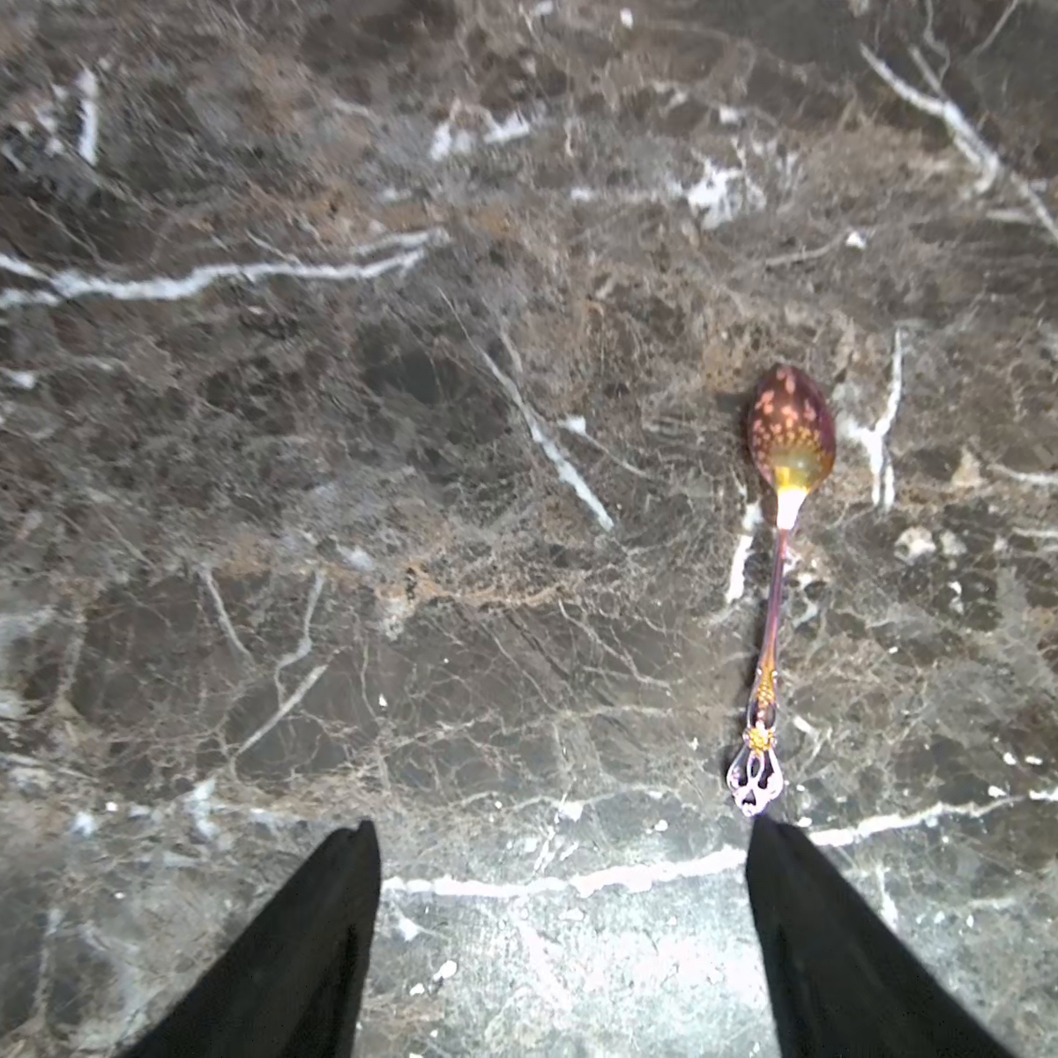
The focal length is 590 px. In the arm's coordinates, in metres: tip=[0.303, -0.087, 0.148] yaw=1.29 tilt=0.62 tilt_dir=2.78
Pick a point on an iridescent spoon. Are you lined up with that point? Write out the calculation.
Iridescent spoon: at (793, 438)
Spot straight below the gripper: (535, 709)
Gap right in the picture ≈ 0.100 m
Gap up in the picture ≈ 0.097 m
Picture right, in the arm's axes = (cos(yaw), sin(yaw)) = (cos(1.29), sin(1.29)) = (0.277, 0.961)
Picture up, in the arm's axes = (-sin(yaw), cos(yaw)) = (-0.961, 0.277)
Move = gap right × picture right + gap up × picture up = 0.100 × (0.277, 0.961) + 0.097 × (-0.961, 0.277) = (-0.066, 0.123) m
New position = tip + move = (0.303, -0.087) + (-0.066, 0.123) = (0.237, 0.036) m
Distance to move = √((-0.066)² + 0.123²) = 0.140 m
Lined up (within 0.02 m)? 0.140 ≥ 0.02, so no
